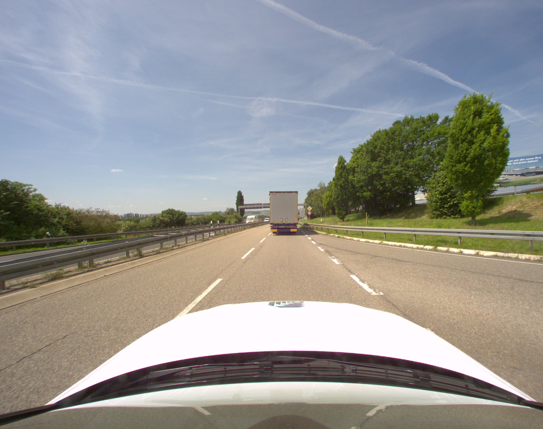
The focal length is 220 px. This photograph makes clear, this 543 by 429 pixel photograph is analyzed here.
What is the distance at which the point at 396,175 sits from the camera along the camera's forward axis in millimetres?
23036

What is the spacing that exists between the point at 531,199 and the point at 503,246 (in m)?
10.6

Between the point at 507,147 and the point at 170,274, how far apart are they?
17752 millimetres

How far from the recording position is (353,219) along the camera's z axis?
108 ft

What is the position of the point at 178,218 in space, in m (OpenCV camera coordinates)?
(-24.17, 1.13, 58.49)

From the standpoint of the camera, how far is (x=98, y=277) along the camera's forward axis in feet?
20.1

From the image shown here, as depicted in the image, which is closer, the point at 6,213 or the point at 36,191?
the point at 6,213

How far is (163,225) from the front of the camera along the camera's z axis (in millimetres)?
54938

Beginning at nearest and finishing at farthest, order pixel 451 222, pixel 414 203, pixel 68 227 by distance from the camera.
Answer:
pixel 451 222 < pixel 68 227 < pixel 414 203

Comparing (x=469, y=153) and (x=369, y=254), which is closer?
(x=369, y=254)

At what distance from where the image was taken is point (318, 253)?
9540mm

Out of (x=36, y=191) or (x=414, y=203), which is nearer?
(x=414, y=203)

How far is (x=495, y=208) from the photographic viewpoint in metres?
15.6

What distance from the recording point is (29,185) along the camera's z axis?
32.1 meters

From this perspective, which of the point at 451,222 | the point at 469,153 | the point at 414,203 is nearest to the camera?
the point at 469,153

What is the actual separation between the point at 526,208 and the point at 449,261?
1283 cm

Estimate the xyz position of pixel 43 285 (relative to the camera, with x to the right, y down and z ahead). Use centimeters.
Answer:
(-492, 153, 496)

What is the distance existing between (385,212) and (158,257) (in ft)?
104

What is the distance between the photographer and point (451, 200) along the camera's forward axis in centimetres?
1769

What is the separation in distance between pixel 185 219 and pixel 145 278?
2430 inches

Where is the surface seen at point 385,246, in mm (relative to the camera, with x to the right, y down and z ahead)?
(5813, 1614, 10695)

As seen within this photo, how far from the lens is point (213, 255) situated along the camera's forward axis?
9408mm

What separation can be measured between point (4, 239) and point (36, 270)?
18.1m
